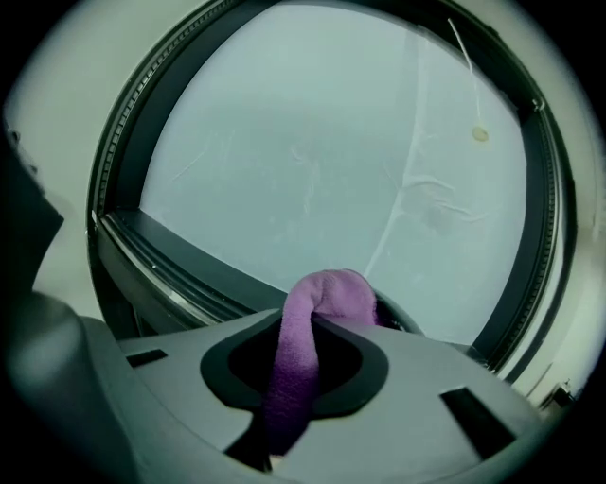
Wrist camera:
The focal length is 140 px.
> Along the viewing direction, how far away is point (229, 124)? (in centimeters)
14.6 cm
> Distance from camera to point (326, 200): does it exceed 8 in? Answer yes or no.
no
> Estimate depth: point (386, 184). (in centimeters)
14.5 cm
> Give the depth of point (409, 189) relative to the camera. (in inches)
5.7 in
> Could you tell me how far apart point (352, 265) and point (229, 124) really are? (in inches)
9.5 in
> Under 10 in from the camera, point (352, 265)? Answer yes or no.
yes
